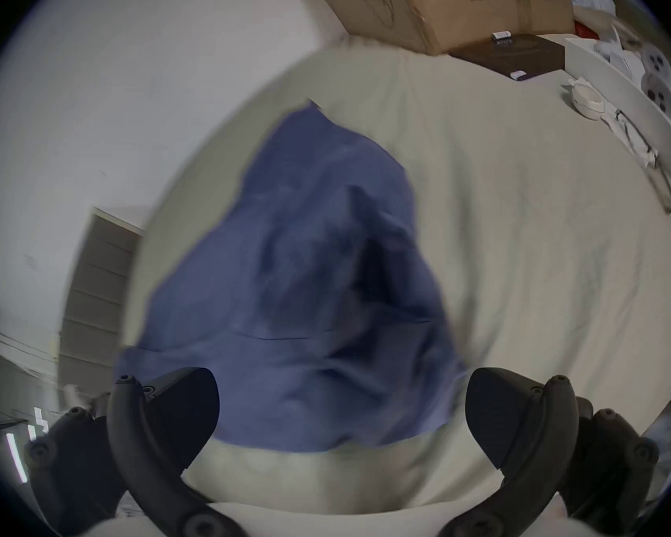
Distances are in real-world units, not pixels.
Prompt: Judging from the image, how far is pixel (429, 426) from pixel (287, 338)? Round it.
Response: ~14 cm

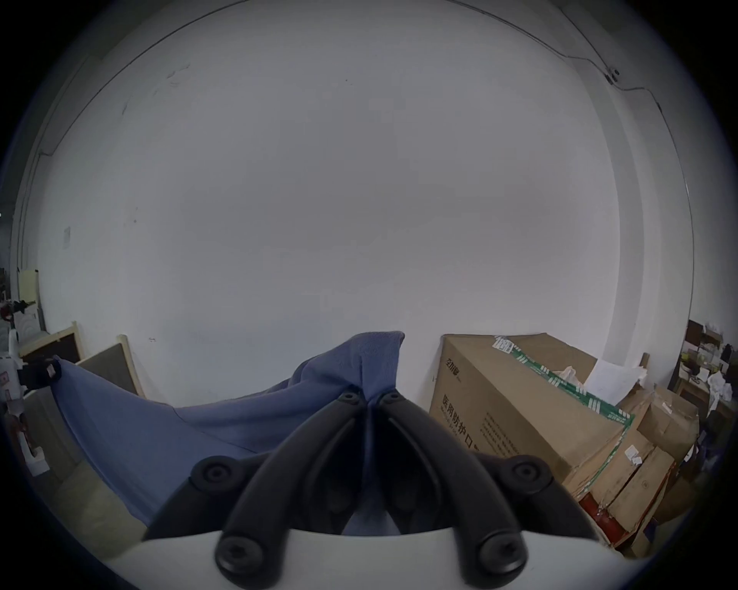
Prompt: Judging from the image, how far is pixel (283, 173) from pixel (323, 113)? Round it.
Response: ~26 cm

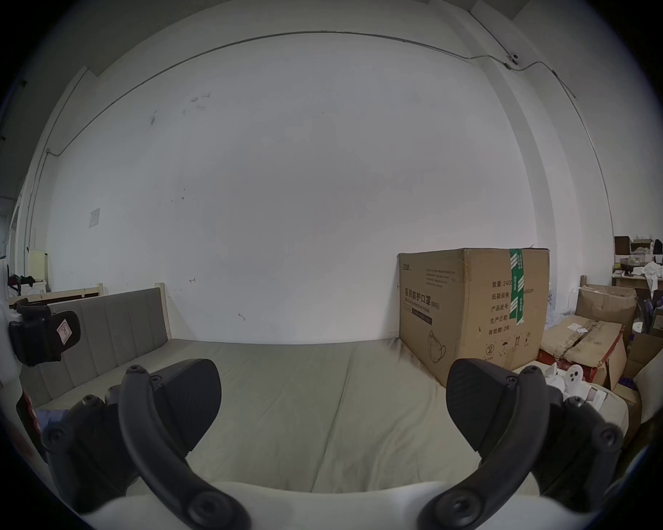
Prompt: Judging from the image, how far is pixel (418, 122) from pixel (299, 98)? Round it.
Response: ~84 cm

